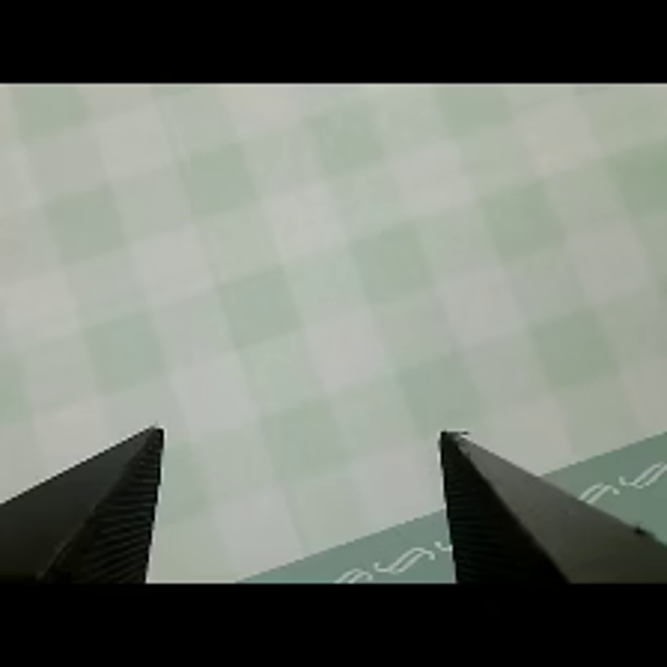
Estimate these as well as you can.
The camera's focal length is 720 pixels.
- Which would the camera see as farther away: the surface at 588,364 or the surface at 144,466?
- The surface at 588,364
